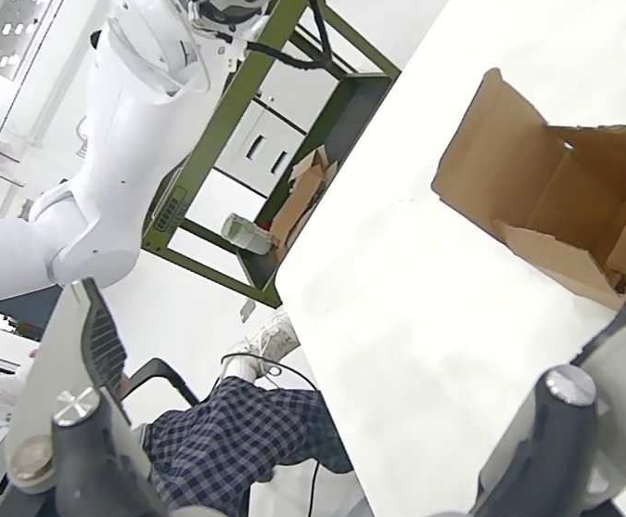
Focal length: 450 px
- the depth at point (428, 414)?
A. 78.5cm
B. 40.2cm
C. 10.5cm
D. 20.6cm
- B
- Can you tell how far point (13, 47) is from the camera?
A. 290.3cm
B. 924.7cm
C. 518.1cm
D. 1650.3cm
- C
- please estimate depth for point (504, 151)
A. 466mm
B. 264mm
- B
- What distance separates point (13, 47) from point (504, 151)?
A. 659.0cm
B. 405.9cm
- A
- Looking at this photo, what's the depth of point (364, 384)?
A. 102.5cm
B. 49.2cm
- B
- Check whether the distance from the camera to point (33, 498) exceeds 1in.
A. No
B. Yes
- B
